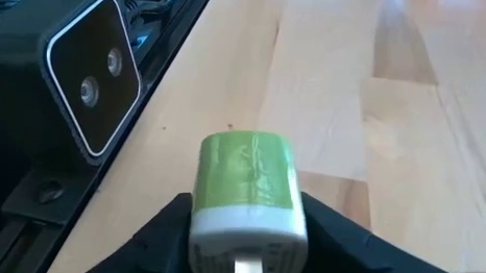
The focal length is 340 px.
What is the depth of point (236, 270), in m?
0.080
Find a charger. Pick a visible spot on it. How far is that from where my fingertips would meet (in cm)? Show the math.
Where the fingertips would meet: at (247, 205), depth ≈ 10.9 cm
Charger: at (247, 232), depth ≈ 7.9 cm
Ahead = object depth - fingertip depth = 7.9 - 10.9 = -3.0 cm
Right of the fingertips ≈ -0.3 cm
Down from the fingertips ≈ 0.1 cm
Distance = √(ahead² + right² + down²) = √((-3.0)² + (-0.3)² + 0.1²) = 3.0 cm
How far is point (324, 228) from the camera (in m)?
0.079
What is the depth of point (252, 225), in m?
0.079
